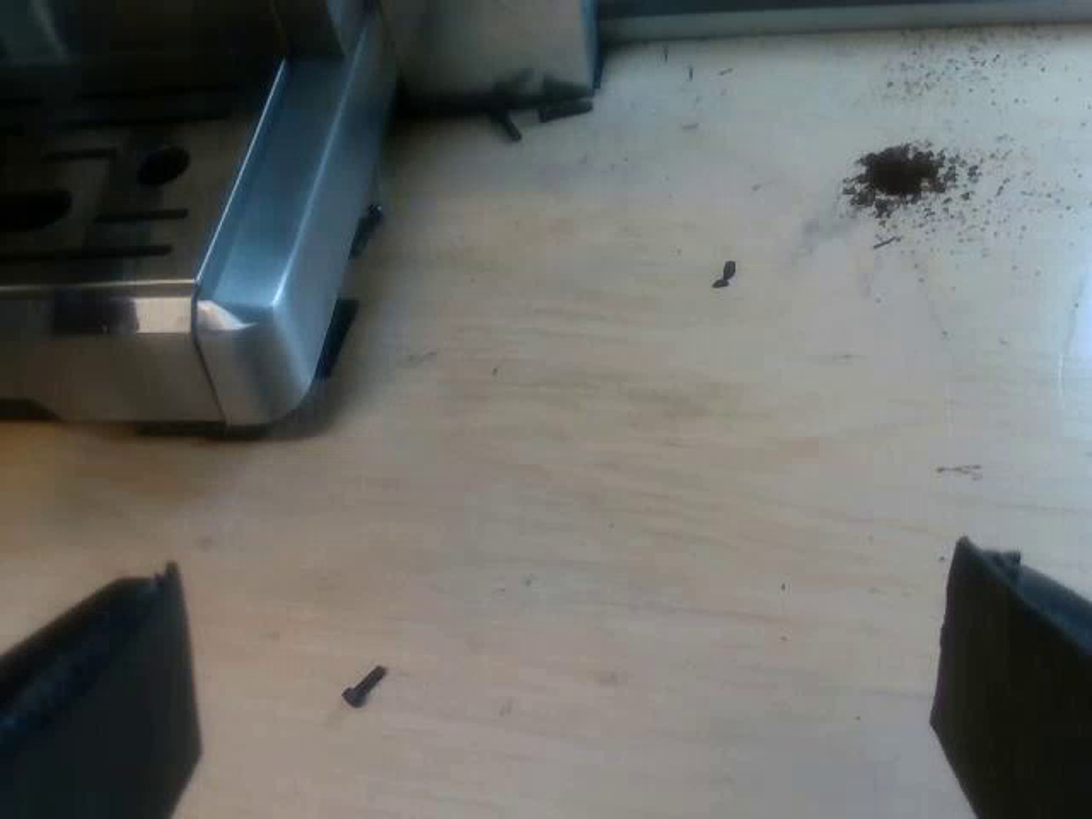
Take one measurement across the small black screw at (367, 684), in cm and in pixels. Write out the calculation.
Physical span ≈ 1.4 cm
Opposite edges: (348, 704), (385, 667)
Apparent span = √((385 − 348)² + (704 − 667)²) = 52 px
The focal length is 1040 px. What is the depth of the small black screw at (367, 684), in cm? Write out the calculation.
Distance = focal length × physical span / apparent span = 1040 × 1.4 / 52 = 28.0 cm
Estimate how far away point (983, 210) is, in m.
0.372
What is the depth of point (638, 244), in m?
0.388
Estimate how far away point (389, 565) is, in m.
0.324
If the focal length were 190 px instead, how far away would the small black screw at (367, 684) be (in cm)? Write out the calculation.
Distance = focal length × physical span / apparent span = 190 × 1.4 / 52 = 5.1 cm
